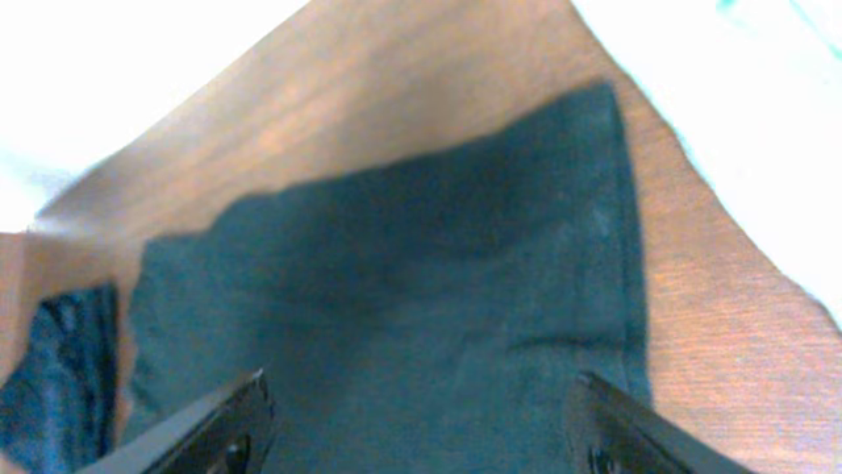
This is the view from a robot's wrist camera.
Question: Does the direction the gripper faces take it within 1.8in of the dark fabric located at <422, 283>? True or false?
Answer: False.

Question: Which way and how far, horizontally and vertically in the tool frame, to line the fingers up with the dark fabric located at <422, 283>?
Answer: 0.1in to the right, 3.1in down.

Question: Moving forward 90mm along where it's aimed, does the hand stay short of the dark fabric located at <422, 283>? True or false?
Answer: True.

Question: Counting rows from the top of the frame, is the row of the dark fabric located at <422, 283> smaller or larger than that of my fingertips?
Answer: Smaller.

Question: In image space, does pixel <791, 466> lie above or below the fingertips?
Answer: Below.

